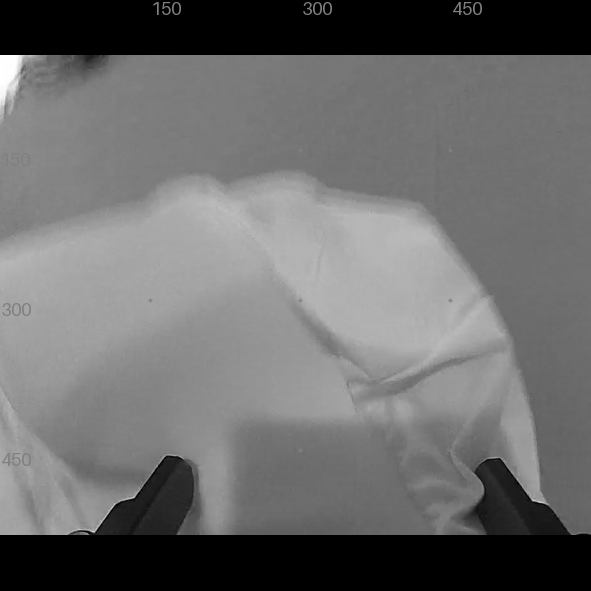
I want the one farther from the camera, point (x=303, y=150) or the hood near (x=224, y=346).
Looks like point (x=303, y=150).
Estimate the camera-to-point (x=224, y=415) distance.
Roughly 13.2cm from the viewpoint.
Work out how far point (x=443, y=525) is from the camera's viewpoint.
The depth is 9.8cm.
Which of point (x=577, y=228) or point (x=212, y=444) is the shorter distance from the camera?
Point (x=212, y=444) is closer to the camera.
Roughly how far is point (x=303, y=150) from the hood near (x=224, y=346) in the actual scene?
About 13.1cm.
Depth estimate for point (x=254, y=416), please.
Depth: 13.0cm.
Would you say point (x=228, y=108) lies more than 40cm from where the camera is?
No
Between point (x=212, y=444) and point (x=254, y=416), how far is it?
Around 1.9cm.
